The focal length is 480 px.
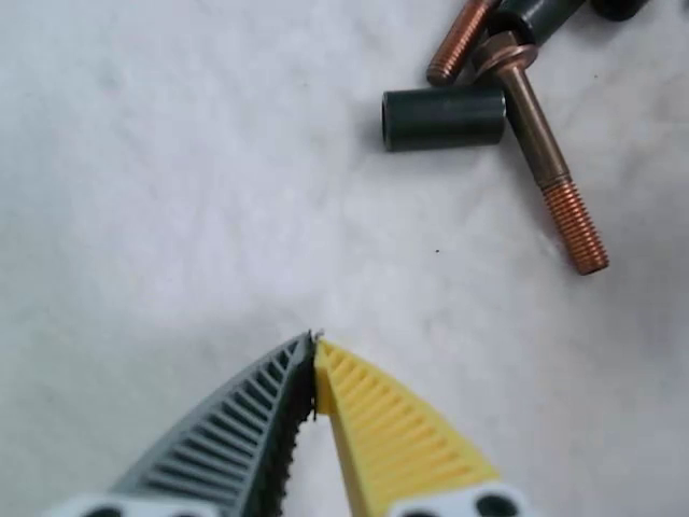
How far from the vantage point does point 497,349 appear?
14.1cm

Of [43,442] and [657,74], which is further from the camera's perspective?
[657,74]

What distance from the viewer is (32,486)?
0.13m

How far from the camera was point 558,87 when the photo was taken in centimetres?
15.7

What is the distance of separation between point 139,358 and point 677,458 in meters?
0.15

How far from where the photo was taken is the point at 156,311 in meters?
0.14

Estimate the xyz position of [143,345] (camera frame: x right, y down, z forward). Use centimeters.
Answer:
(-5.9, 2.5, 14.2)

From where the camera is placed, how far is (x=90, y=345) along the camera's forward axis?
14.2 centimetres

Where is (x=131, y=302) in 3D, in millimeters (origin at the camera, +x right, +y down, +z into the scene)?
(-64, 13, 145)

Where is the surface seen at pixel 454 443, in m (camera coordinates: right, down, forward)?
(0.020, 0.034, 0.091)

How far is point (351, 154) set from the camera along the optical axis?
15.4 centimetres

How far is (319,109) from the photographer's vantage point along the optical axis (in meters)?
0.16

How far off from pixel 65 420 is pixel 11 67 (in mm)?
117

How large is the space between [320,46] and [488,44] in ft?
0.18

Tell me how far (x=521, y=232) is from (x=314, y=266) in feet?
0.21

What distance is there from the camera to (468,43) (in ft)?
0.50

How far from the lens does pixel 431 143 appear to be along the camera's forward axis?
0.14m

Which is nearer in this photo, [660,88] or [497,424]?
[497,424]

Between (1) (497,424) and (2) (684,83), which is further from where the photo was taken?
(2) (684,83)

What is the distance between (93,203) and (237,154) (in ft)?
0.15

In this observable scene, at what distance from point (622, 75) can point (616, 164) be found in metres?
0.03
